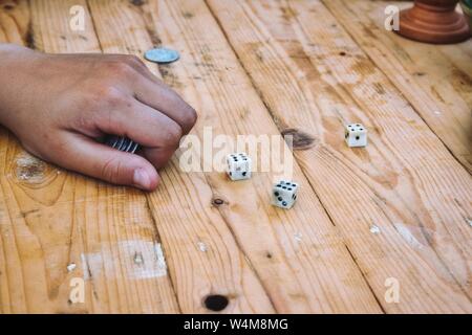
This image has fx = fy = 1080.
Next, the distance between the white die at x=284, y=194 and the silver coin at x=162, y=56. about 0.207 metres
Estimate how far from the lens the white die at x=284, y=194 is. about 0.611 metres
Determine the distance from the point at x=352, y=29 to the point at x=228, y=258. about 0.321 metres
